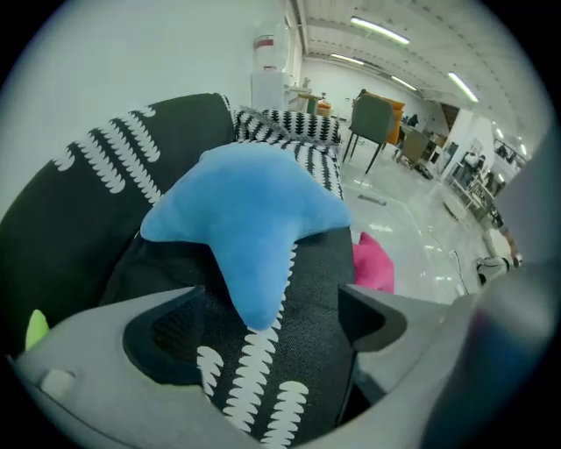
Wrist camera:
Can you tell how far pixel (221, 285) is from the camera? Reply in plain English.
I'd say 199 mm.

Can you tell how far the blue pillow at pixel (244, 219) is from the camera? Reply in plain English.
I'd say 144 mm.

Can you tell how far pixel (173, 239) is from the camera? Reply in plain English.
I'd say 161 mm.

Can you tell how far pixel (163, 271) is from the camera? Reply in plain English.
I'd say 202 mm.

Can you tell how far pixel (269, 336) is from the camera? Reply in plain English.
I'd say 152 mm.

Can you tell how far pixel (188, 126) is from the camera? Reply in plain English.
I'd say 358 mm.

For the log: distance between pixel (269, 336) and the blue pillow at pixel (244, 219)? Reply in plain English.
166 mm or so.

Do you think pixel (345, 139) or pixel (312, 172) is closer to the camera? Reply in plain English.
Pixel (312, 172) is in front.

